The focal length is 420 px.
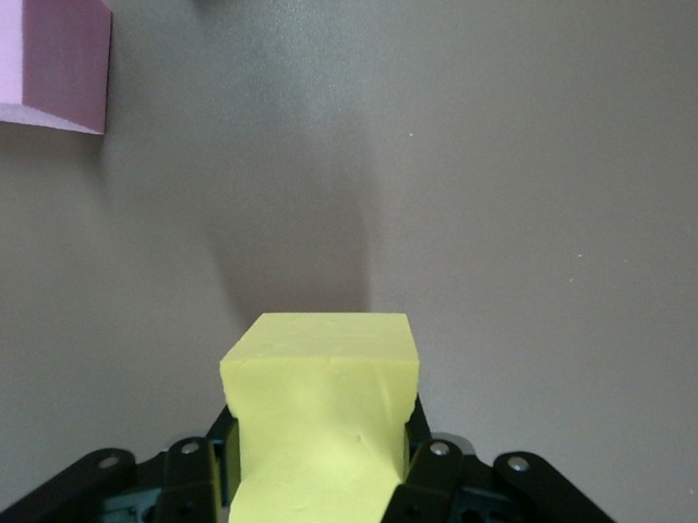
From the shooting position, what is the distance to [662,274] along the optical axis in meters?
0.25

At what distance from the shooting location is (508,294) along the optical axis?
242mm

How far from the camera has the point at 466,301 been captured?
24.1 centimetres

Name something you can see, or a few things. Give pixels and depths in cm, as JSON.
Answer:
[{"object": "pink block", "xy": [55, 60], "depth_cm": 17.0}]

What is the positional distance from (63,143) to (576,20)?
276 millimetres

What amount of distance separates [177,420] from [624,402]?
26.7cm

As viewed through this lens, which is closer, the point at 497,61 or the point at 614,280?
the point at 497,61

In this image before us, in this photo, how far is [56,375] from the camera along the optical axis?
229 mm

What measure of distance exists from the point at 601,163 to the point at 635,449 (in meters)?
0.18

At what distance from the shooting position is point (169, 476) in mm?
101

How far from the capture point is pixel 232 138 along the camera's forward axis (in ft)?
0.72

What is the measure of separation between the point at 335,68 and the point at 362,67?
1.4 cm

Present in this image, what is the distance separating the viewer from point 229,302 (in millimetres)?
231

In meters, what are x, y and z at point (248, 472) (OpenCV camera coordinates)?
(-0.034, 0.067, 0.137)

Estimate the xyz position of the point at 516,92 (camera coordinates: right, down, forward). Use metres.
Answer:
(0.089, -0.094, 0.227)

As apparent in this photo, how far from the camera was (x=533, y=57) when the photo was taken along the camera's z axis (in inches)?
8.86

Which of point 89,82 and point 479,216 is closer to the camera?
point 89,82
